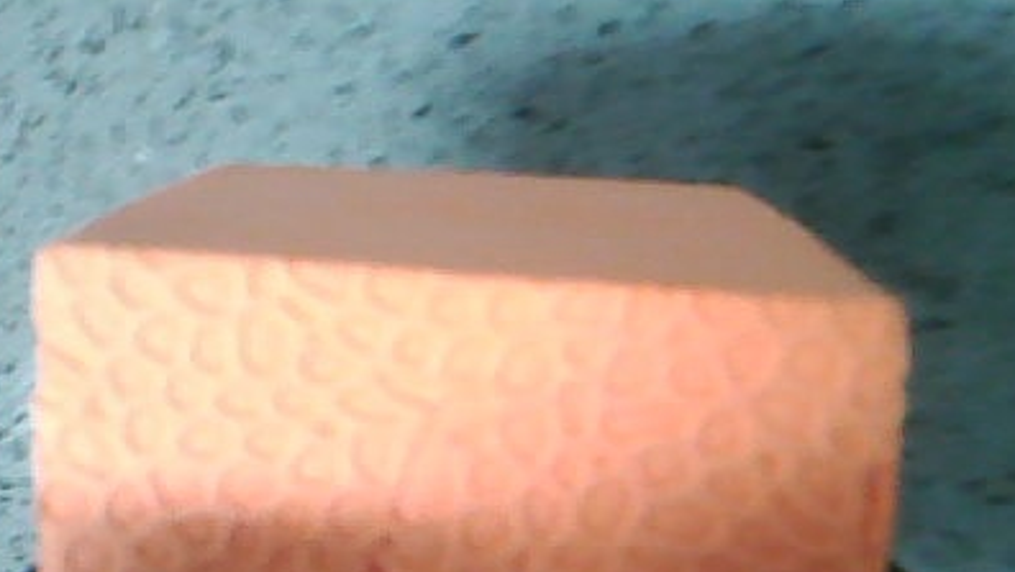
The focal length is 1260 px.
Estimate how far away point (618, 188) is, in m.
0.135
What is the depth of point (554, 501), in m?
0.086
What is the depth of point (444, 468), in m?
0.087
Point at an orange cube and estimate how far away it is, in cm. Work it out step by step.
Location: (467, 496)
Edges: (39, 530), (890, 530)
Size in the image = 890 - 39 = 851 px
True size ≈ 5.9 cm
Distance = focal length · true size / size in the image = 1260 · 5.9 / 851 = 8.7 cm
